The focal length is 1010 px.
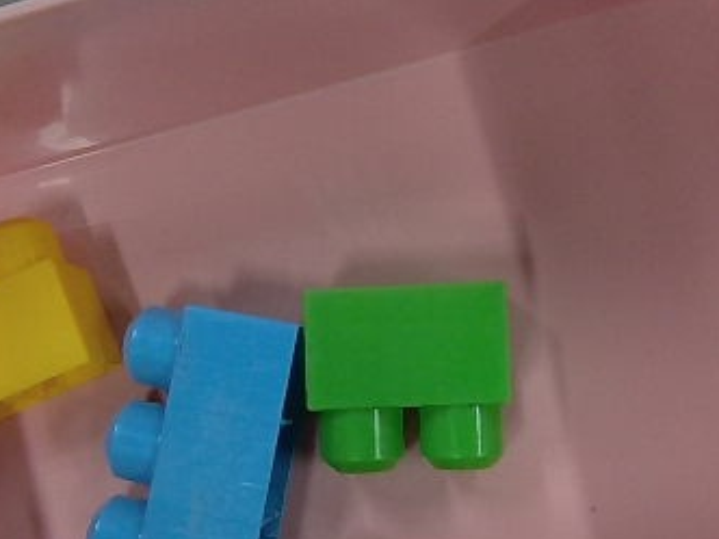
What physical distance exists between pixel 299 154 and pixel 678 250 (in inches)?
5.26

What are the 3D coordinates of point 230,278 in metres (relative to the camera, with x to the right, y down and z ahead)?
(-0.045, 0.003, 0.356)

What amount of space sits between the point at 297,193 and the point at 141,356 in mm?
79

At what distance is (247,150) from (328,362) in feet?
0.298

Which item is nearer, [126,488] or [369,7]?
[369,7]

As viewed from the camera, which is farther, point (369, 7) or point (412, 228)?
point (412, 228)

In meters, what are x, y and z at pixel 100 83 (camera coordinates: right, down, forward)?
(-0.079, -0.057, 0.312)

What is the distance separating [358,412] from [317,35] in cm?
11.7

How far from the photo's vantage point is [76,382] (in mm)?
344

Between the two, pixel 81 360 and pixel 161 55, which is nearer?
pixel 161 55

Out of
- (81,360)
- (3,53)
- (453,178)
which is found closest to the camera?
(3,53)

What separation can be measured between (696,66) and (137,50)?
184 mm

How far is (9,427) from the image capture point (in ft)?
1.180

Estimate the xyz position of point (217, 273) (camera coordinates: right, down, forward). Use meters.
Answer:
(-0.050, 0.002, 0.356)

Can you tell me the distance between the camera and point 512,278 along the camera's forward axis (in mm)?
343

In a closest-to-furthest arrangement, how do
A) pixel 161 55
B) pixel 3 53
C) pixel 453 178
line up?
pixel 3 53
pixel 161 55
pixel 453 178

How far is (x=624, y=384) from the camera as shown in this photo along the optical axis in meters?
0.336

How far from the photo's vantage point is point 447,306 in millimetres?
308

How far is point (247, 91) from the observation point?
0.345 meters

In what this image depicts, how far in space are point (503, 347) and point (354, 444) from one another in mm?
55

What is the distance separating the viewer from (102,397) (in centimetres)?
35.7

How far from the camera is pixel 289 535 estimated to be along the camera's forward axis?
1.132 feet

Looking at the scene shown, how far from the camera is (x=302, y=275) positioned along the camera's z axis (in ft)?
1.156
